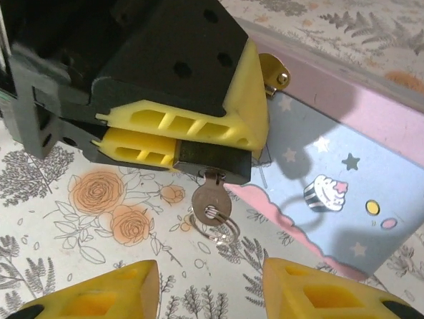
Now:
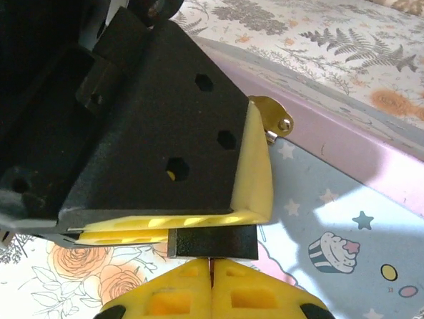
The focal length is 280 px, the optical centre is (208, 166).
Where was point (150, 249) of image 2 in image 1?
[158, 195]
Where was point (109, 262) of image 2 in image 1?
[121, 203]
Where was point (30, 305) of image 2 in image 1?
[52, 230]
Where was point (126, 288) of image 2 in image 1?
[135, 225]
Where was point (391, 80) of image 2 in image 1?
[406, 63]
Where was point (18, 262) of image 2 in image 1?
[44, 196]
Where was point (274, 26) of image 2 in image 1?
[293, 7]
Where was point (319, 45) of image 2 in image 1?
[337, 27]
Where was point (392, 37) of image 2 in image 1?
[414, 22]
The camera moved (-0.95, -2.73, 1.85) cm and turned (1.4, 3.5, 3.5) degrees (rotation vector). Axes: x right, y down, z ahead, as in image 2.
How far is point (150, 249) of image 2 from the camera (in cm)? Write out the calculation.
In image 1: (158, 195)
Lens distortion: small
Without the rotation = (158, 195) rotated by (-1.4, -3.5, -3.5) degrees = (142, 206)
Disparity in y = 206 - 249 = -43 px
Pixels from centre = 206 - 166 = 40 px
Depth = (focal length * move down - pixels from centre * move ahead) / disparity = (280 * (-2.73) - 40 * 1.85) / (-43) = (-764.4 - 74) / (-43) = -838.4 / (-43) = 19.5 cm
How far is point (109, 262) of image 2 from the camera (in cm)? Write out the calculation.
In image 1: (121, 203)
Lens distortion: small
Without the rotation = (121, 203) rotated by (-1.4, -3.5, -3.5) degrees = (104, 217)
Disparity in y = 217 - 262 = -45 px
Pixels from centre = 217 - 166 = 51 px
Depth = (focal length * move down - pixels from centre * move ahead) / disparity = (280 * (-2.73) - 51 * 1.85) / (-45) = (-764.4 - 94.35) / (-45) = -858.75 / (-45) = 19.1 cm
